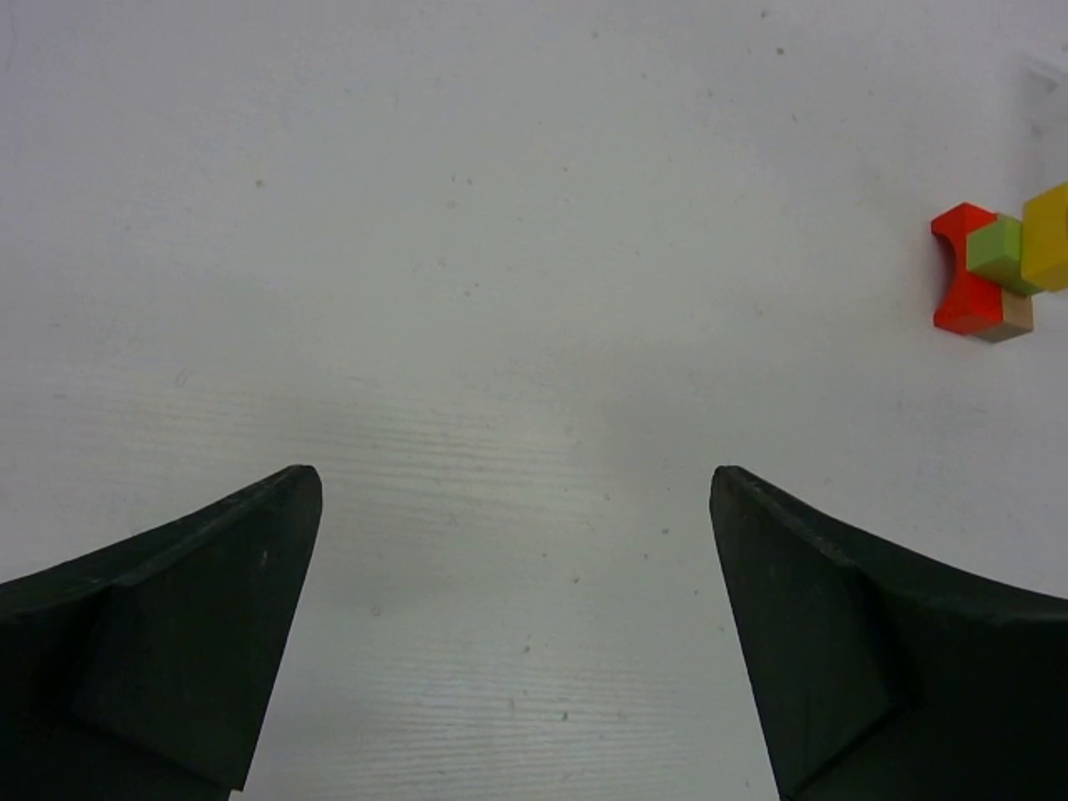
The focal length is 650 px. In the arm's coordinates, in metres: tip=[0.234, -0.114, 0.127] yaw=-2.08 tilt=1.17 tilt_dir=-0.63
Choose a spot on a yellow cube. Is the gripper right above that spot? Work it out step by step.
Yellow cube: pixel (1043, 259)
Spot straight below the gripper: (428, 556)
Offset right in the image ≈ 0.319 m
Offset up in the image ≈ 0.163 m
Image right, in the arm's axes = (cos(yaw), sin(yaw)) = (cos(-2.08), sin(-2.08)) = (-0.487, -0.873)
Image up, in the arm's axes = (-sin(yaw), cos(yaw)) = (0.873, -0.487)
Move = offset right × image right + offset up × image up = 0.319 × (-0.487, -0.873) + 0.163 × (0.873, -0.487) = (-0.013, -0.358) m
Target = tip + move = (0.234, -0.114) + (-0.013, -0.358) = (0.221, -0.472) m
Length of the move = √((-0.013)² + (-0.358)²) = 0.358 m
Lined up (within 0.02 m)? 0.358 ≥ 0.02, so no
